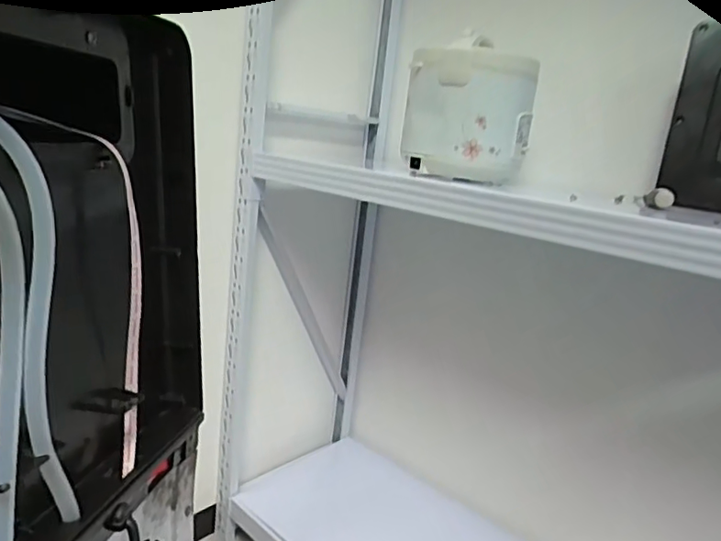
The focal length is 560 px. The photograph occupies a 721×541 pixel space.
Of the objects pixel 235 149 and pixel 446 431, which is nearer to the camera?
pixel 235 149

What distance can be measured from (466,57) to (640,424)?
0.748m

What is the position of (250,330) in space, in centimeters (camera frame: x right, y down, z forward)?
(-25.8, 14.1, 131.6)

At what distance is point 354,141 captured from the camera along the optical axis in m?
1.503

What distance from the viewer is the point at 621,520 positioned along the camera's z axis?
113.7 centimetres

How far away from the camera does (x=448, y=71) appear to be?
885mm

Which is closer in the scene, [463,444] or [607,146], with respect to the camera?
[607,146]

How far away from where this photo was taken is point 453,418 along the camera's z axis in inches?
57.35

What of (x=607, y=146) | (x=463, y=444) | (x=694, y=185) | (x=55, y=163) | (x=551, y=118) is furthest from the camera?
(x=463, y=444)

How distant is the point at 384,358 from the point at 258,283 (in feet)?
1.546

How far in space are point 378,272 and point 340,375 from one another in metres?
0.312

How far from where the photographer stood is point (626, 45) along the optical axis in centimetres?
106.7

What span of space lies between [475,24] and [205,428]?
1.193m

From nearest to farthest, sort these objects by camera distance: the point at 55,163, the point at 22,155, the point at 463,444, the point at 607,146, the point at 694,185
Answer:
the point at 22,155
the point at 55,163
the point at 694,185
the point at 607,146
the point at 463,444

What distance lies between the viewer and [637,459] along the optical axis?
108.7 centimetres

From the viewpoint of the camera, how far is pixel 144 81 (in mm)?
398

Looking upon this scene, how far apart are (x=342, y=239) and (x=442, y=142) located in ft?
2.077

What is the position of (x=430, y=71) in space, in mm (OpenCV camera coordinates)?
(114, -324, 908)

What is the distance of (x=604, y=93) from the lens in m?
1.116

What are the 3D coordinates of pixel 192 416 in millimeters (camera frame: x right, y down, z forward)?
(-135, 117, 448)

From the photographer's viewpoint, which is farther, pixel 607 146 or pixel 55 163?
pixel 607 146

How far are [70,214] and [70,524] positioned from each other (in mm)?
183

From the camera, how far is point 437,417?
1.496 meters
